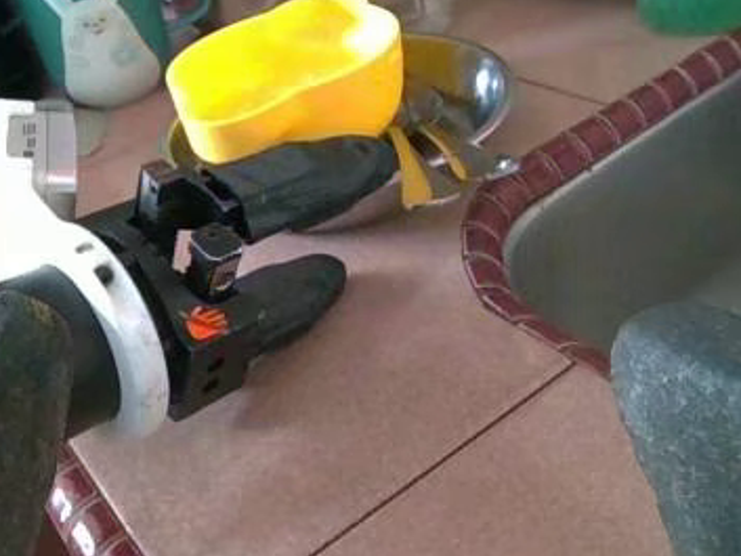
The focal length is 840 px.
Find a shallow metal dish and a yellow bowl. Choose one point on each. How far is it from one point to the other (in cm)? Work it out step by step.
Shallow metal dish: pixel (458, 68), depth ≈ 39.5 cm
Yellow bowl: pixel (301, 61), depth ≈ 40.9 cm
Offset in the image plane ≈ 7.4 cm
Depth offset = 40.9 - 39.5 = 1.4 cm
Distance = √(offset in the image plane² + depth offset²) = √(7.4² + 1.4²) = 7.5 cm
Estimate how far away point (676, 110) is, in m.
0.39
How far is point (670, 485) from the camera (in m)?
0.09
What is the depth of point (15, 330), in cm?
8.8
